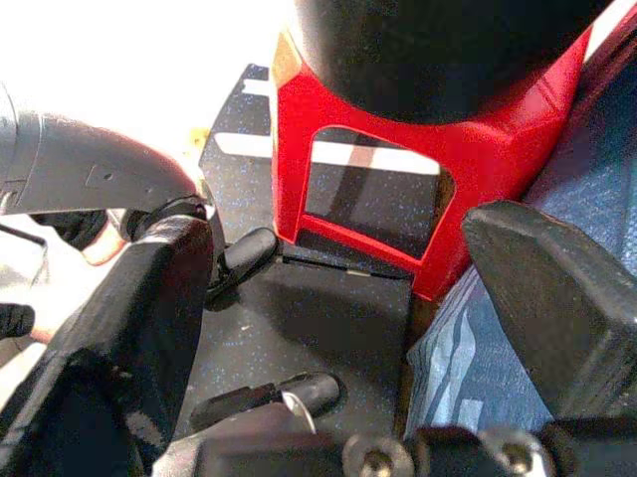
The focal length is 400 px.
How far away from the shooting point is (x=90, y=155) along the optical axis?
265 millimetres

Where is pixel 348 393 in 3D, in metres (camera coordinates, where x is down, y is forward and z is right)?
(0.256, 0.646, 0.053)

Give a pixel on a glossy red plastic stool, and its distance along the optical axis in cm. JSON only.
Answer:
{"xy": [367, 149], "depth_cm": 78.3}

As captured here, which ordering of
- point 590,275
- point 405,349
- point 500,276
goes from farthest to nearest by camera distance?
point 405,349 > point 500,276 > point 590,275

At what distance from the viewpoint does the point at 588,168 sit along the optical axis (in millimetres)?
260

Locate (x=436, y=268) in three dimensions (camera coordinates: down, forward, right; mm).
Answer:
(51, 589, 176)

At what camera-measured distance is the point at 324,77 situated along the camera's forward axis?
0.318 m

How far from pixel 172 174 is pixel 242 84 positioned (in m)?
0.591

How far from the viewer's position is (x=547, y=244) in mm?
71

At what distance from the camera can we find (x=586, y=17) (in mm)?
225

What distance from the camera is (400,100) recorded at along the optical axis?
0.932 ft

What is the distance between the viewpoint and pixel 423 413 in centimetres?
41.1

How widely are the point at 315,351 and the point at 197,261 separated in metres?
0.619

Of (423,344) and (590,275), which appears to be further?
(423,344)

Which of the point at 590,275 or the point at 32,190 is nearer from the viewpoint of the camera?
the point at 590,275

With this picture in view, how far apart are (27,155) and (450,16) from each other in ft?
0.798

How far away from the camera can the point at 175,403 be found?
0.241ft

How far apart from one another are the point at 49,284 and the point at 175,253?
3.197ft
